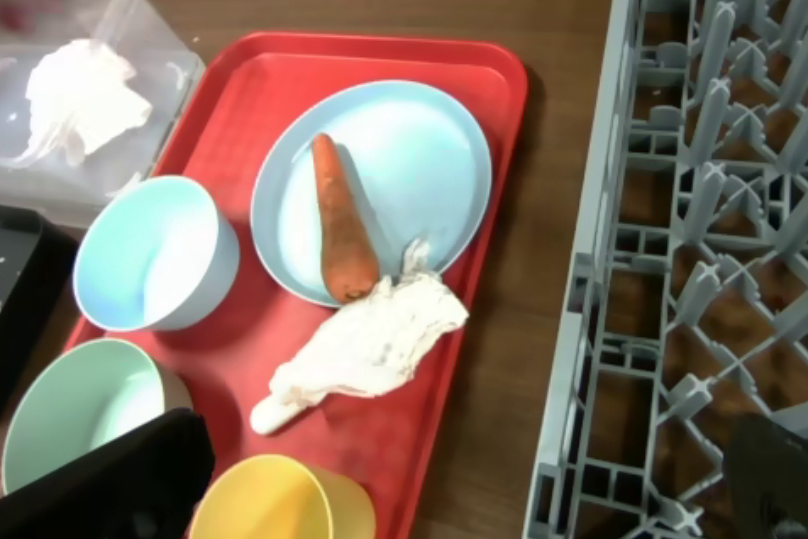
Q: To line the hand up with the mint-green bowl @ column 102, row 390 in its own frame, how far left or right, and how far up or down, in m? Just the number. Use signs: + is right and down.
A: [-0.257, 0.188]
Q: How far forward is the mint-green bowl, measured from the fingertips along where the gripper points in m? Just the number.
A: 0.231
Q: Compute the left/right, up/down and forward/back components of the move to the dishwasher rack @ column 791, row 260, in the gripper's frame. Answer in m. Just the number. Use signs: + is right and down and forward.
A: [0.190, 0.074, 0.214]
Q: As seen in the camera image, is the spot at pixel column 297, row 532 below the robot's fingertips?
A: yes
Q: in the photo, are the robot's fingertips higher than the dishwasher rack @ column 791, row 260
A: no
